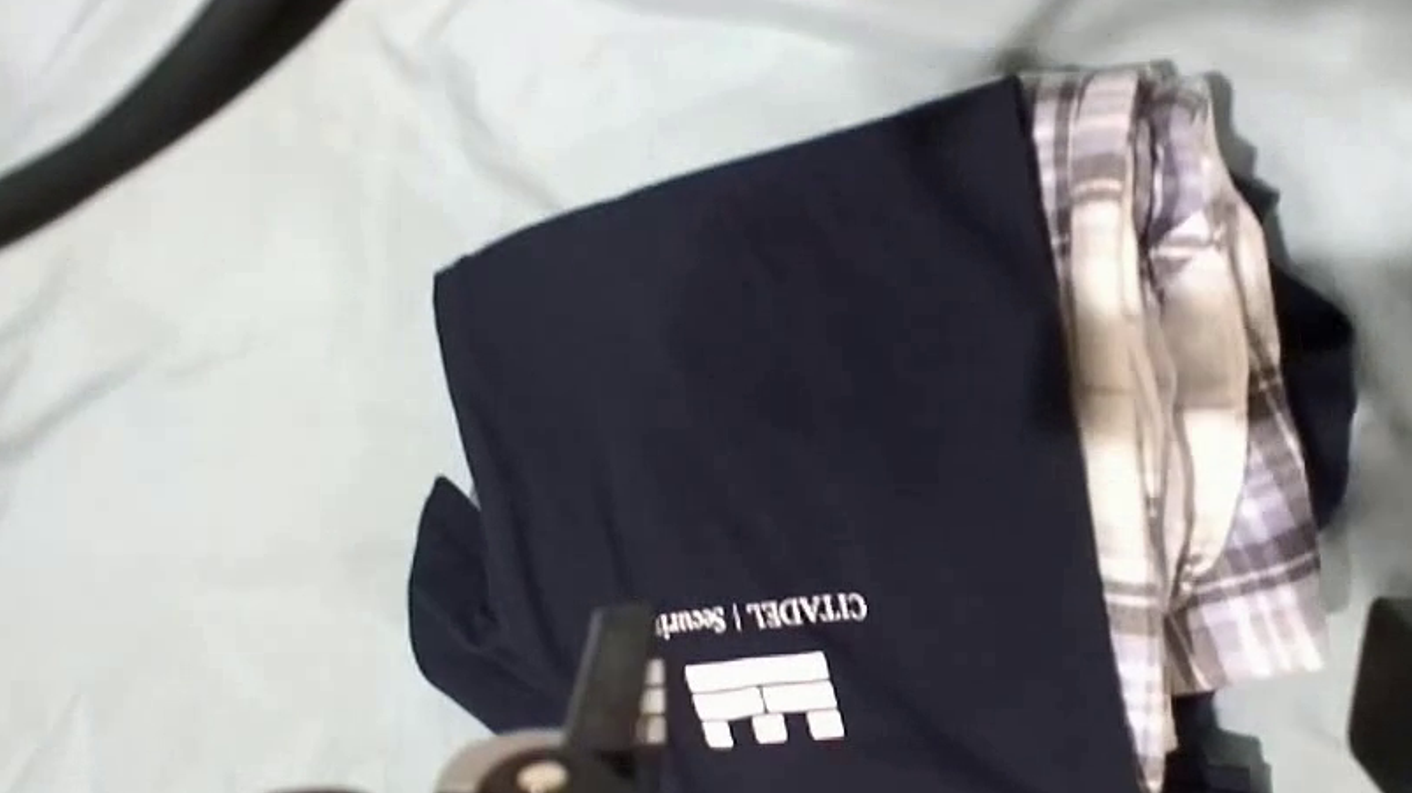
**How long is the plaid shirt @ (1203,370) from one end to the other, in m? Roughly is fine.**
0.18

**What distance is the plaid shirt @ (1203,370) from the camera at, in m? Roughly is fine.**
0.36

